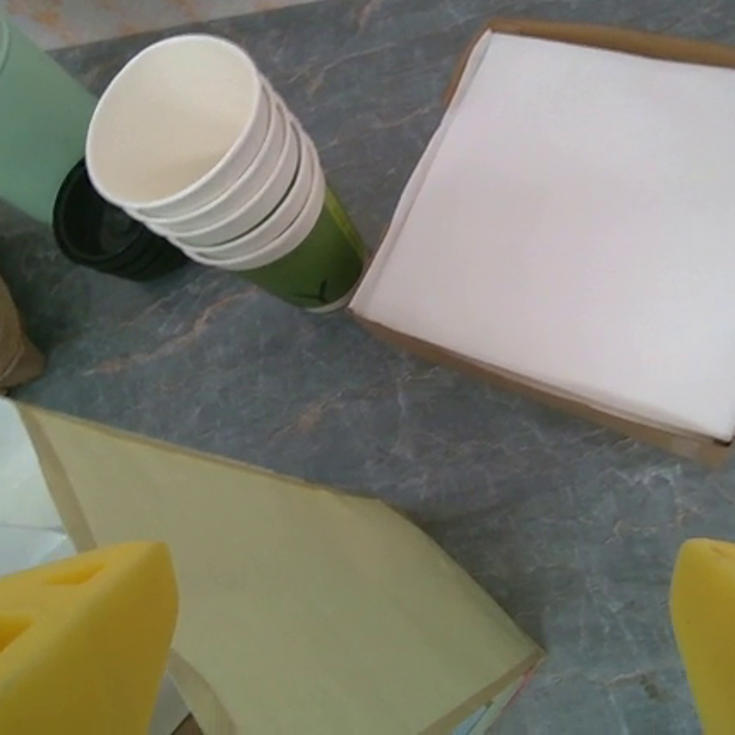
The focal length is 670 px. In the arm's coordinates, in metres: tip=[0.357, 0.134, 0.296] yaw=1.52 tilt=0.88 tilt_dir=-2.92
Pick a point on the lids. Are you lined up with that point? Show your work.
Lids: at (105, 239)
Going straight down, the gripper lands at: (590, 582)
Error right in the image ≈ -0.308 m
Error up in the image ≈ 0.227 m
Image right, in the arm's axes = (cos(yaw), sin(yaw)) = (cos(1.52), sin(1.52)) = (0.051, 0.999)
Image up, in the arm's axes = (-sin(yaw), cos(yaw)) = (-0.999, 0.051)
Move = error right * image right + error up * image up = -0.308 * (0.051, 0.999) + 0.227 * (-0.999, 0.051) = (-0.242, -0.296) m
New position = tip + move = (0.357, 0.134) + (-0.242, -0.296) = (0.115, -0.162) m
Length of the move = sqrt((-0.242)^2 + (-0.296)^2) = 0.382 m
Lined up (within 0.02 m)? 0.382 >= 0.02, so no
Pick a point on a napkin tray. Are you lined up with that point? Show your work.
Napkin tray: at (610, 232)
Going straight down, the gripper lands at: (590, 582)
Error right in the image ≈ 0.031 m
Error up in the image ≈ 0.172 m
Image right, in the arm's axes = (cos(yaw), sin(yaw)) = (cos(1.52), sin(1.52)) = (0.051, 0.999)
Image up, in the arm's axes = (-sin(yaw), cos(yaw)) = (-0.999, 0.051)
Move = error right * image right + error up * image up = 0.031 * (0.051, 0.999) + 0.172 * (-0.999, 0.051) = (-0.170, 0.040) m
New position = tip + move = (0.357, 0.134) + (-0.170, 0.040) = (0.187, 0.174) m
Length of the move = sqrt((-0.170)^2 + 0.040^2) = 0.175 m
Lined up (within 0.02 m)? 0.175 >= 0.02, so no
